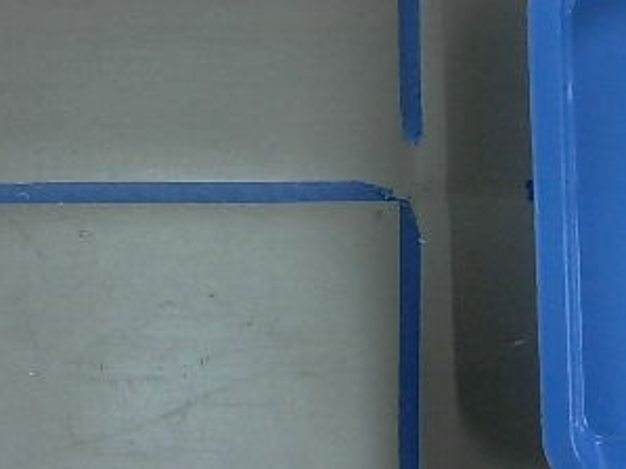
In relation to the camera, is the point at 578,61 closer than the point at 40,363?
Yes

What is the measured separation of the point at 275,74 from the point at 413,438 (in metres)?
0.191

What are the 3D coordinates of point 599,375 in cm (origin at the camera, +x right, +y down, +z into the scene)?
(13.9, 6.8, 47.5)

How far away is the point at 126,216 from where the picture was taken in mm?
478

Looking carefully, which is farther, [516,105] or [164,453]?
[164,453]

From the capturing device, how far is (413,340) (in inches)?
18.85

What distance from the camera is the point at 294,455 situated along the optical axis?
49.1 cm

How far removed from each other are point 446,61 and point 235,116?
0.105 meters

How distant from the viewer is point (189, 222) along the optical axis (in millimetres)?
477

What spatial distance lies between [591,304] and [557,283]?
4.1 centimetres

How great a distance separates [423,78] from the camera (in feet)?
1.510

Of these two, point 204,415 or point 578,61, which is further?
point 204,415

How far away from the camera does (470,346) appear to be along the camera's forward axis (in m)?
0.478

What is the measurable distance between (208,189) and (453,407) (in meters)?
0.160

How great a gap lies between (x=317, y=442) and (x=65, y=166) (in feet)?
0.601

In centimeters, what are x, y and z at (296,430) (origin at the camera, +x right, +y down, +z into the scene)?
(-0.8, 9.6, 48.9)

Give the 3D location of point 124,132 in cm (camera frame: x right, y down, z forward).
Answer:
(-9.2, -5.0, 47.2)

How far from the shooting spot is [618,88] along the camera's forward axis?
0.454 metres

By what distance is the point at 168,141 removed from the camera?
1.547ft

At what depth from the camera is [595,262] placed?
0.467 meters

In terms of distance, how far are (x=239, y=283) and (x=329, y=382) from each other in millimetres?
66
